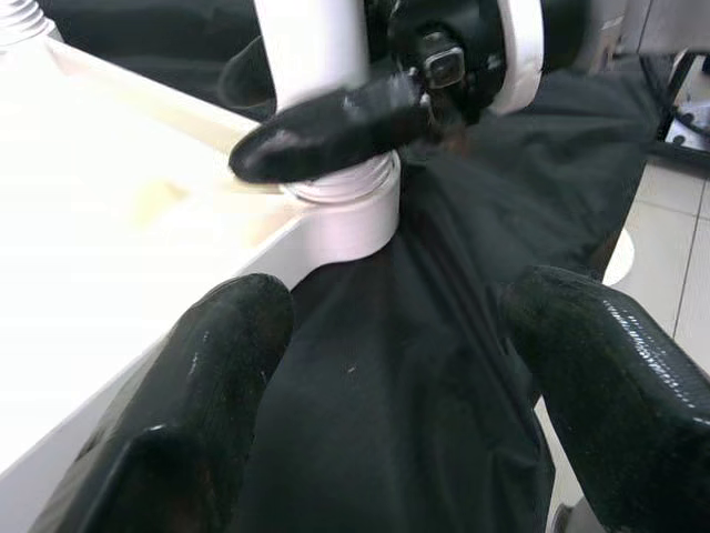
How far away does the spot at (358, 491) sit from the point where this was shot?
about 15.2 cm
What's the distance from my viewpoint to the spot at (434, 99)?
about 15.7 cm
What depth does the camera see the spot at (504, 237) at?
about 22.2 cm
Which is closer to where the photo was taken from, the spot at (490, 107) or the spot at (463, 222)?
the spot at (490, 107)
